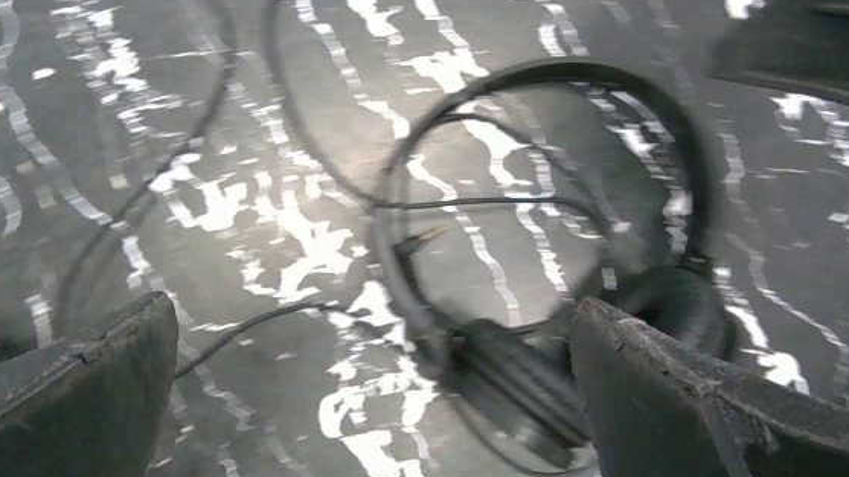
Gripper's leading side when heading for the ear cup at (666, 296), camera view: left or right?
1) left
2) right

2

Slicing the image top to bottom at a point between the all-black headphones and the ear cup, would the ear cup be in the left or right half?
1) left
2) right

2

Which side of the gripper, from the camera's view, would an incorrect description put the all-black headphones on, right or left?
1) right
2) left

2

